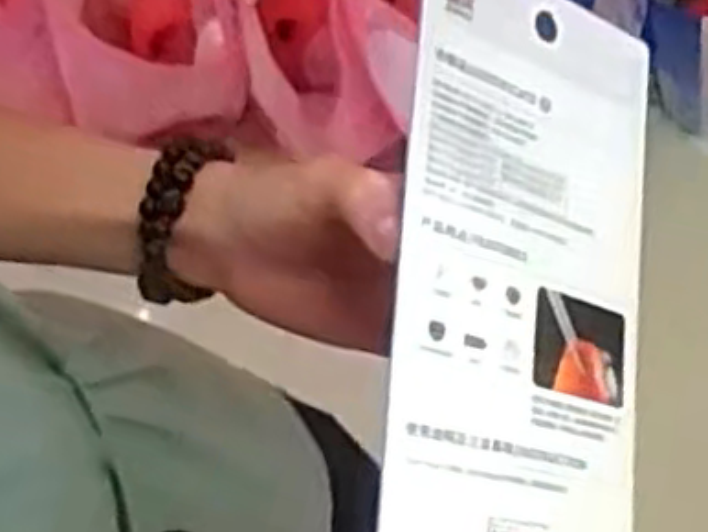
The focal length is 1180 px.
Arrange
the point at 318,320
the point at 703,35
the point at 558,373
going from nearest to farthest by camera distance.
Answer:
the point at 558,373 < the point at 318,320 < the point at 703,35

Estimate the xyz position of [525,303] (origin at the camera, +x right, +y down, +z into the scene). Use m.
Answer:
(0.062, 0.013, 0.422)

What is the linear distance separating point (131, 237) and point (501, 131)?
0.517 feet

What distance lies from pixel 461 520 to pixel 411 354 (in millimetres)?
57

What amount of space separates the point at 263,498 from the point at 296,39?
1.109m

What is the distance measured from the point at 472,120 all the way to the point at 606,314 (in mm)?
91

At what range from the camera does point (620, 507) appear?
43.2cm

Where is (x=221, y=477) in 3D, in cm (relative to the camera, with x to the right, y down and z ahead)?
(-6.6, 10.8, 60.6)

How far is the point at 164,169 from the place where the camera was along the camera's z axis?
0.480m

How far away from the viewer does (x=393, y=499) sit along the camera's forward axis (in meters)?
0.372

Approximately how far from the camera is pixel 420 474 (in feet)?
1.245

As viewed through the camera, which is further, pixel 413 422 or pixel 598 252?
pixel 598 252

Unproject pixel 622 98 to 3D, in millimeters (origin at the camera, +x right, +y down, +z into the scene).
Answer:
(109, -68, 475)

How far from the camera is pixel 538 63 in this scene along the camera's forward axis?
17.81 inches

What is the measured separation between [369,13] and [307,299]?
1078 millimetres

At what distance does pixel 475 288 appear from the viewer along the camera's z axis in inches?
16.15

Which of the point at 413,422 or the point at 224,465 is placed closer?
the point at 413,422

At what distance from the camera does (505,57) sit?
1.457ft

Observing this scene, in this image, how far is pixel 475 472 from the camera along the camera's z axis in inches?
15.40

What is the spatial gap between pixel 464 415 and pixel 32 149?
211 mm

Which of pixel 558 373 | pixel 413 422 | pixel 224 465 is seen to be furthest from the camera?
pixel 224 465

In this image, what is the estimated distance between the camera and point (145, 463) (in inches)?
21.53
